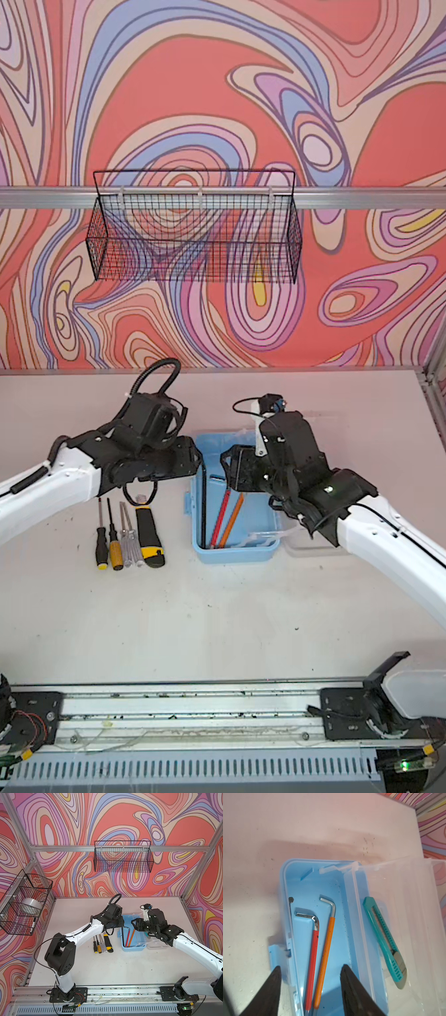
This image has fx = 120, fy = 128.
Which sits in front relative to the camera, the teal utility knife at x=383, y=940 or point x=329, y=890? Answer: teal utility knife at x=383, y=940
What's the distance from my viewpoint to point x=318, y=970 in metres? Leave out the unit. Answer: 0.242
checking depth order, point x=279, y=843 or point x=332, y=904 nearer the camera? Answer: point x=279, y=843
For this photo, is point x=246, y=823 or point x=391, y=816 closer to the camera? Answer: point x=246, y=823
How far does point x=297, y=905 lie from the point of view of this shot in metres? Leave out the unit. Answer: 0.228
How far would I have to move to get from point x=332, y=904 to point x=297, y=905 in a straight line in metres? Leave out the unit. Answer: 0.078
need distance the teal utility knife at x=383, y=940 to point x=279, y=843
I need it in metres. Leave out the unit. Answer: 0.246
